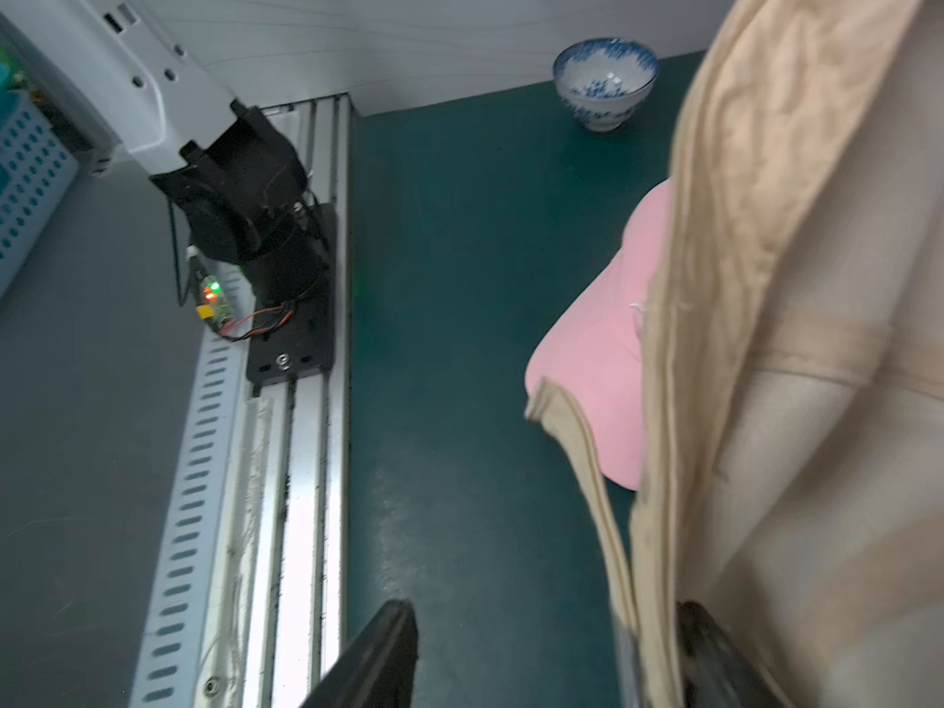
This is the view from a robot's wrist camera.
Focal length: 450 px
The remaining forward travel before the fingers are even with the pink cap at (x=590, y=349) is 28.7 cm.
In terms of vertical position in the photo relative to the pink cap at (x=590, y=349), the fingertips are further down.
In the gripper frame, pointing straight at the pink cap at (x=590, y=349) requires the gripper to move down.
